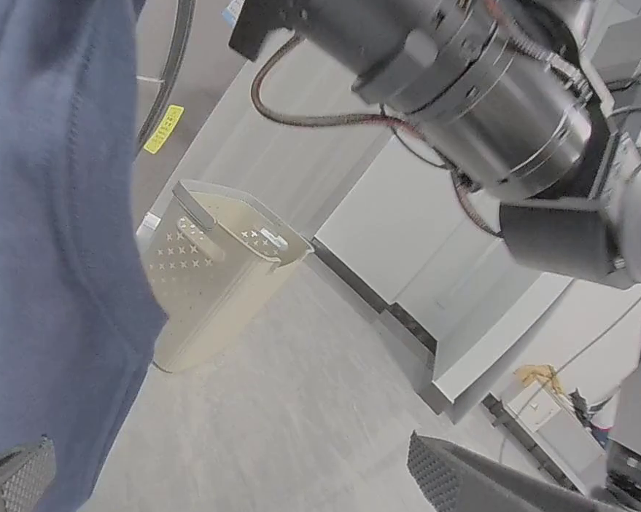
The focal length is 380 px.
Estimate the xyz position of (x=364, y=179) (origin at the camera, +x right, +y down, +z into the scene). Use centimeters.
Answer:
(29.7, -50.3, 252.5)

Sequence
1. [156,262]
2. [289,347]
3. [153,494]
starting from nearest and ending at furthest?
1. [153,494]
2. [156,262]
3. [289,347]

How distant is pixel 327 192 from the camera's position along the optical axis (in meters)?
2.28

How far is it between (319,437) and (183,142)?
0.85 m

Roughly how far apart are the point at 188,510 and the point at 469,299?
2391 millimetres

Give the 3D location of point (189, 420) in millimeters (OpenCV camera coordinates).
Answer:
(-247, 330, 681)

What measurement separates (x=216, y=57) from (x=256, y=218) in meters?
0.70

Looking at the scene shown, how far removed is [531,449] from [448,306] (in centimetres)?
114.0

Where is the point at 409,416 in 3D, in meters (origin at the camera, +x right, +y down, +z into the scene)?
(0.375, 0.636, 1.477)

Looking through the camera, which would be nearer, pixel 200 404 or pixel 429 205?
pixel 200 404

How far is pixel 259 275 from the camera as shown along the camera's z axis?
2.324ft

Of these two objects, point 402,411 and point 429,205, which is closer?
point 402,411

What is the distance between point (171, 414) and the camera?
2.167 feet

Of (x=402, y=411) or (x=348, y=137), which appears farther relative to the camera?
(x=348, y=137)

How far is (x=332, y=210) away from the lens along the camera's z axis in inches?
101.94

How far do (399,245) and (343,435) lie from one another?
1.64 meters

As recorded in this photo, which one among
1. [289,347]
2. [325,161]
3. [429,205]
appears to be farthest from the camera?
[429,205]

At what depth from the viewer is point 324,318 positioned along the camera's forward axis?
1714mm

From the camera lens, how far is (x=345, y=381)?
52.90 inches

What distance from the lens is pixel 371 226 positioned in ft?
8.34

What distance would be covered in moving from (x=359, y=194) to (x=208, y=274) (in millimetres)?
1981

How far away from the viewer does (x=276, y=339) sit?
123.0 centimetres

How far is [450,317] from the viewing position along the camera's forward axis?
2.62 meters
